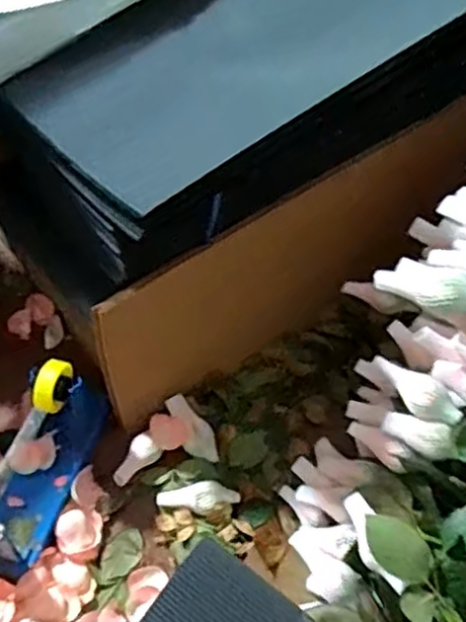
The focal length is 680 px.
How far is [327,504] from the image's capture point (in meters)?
0.635

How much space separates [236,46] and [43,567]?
0.521m

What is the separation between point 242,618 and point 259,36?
0.505 meters

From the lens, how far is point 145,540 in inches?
27.15

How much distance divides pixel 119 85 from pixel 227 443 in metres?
0.382

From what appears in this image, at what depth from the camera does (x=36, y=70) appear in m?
0.580

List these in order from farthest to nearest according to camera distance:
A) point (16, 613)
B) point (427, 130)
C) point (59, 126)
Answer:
point (427, 130)
point (16, 613)
point (59, 126)

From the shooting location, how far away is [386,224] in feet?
2.721

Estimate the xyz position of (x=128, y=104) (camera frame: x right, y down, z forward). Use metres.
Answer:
(-0.089, -0.177, 0.592)

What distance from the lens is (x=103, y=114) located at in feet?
1.903

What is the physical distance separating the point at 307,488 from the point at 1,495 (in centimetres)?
29.8

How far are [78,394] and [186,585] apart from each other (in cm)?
28.5

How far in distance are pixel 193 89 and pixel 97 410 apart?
1.121 ft

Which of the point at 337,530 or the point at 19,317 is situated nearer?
the point at 337,530

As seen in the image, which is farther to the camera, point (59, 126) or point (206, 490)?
point (206, 490)

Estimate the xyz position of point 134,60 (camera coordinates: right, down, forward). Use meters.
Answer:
(-0.086, -0.220, 0.609)

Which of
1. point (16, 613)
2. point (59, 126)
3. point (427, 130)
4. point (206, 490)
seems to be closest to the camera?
point (59, 126)

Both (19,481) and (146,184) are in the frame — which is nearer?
(146,184)

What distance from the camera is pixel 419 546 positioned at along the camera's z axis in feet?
1.684

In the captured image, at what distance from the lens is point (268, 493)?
72.5 centimetres

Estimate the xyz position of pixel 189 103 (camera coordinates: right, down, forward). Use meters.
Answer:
(-0.039, -0.183, 0.609)

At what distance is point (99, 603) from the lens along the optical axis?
2.104ft

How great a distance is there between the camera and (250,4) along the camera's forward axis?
26.23 inches
